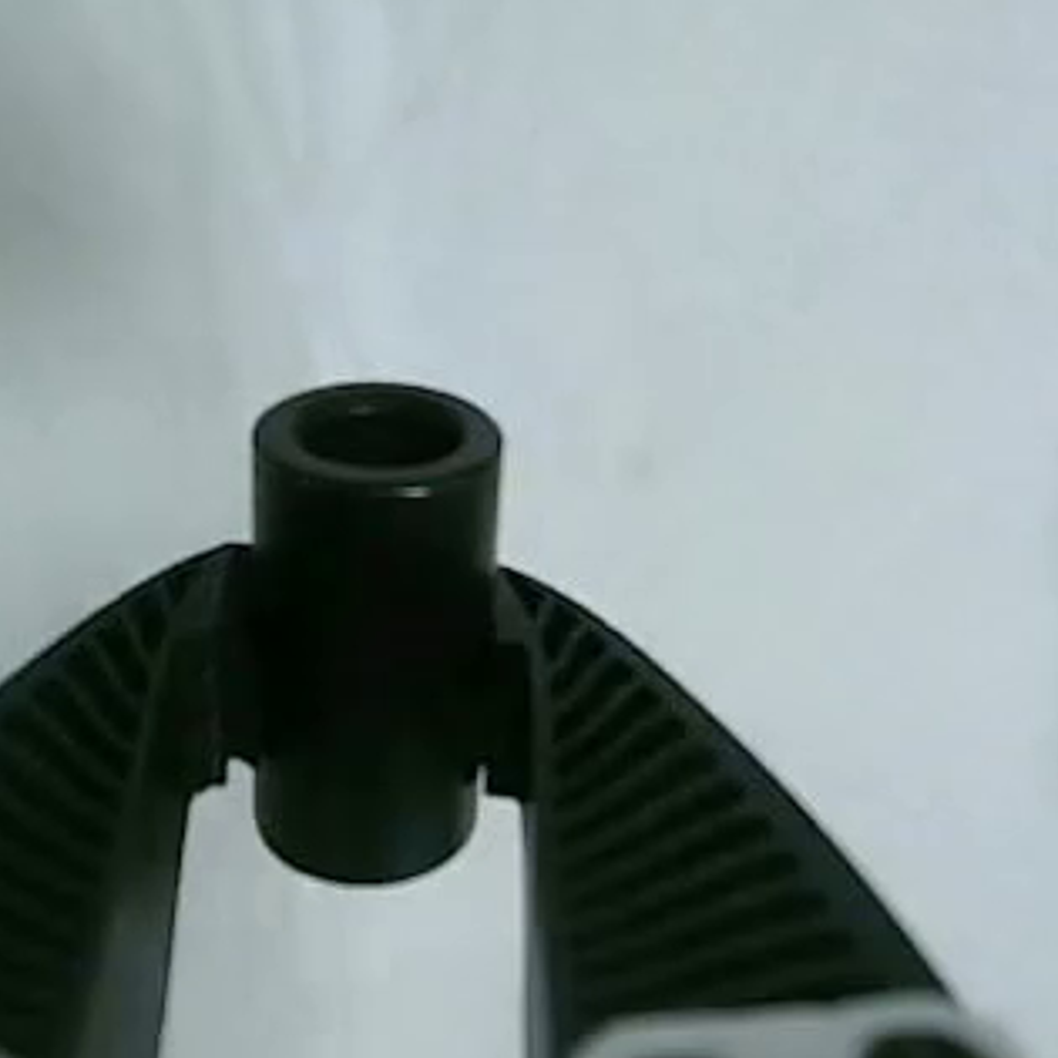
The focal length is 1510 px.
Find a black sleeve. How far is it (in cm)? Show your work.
Location: (374, 676)
Opposite edges: (379, 384), (379, 885)
Span in the image = 885 - 384 = 501 px
Physical span ≈ 4.5 cm
Depth = focal length × physical span / span in the image = 1510 × 4.5 / 501 = 13.6 cm
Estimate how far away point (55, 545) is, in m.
0.190
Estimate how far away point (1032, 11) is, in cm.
18.1
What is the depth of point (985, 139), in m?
0.185
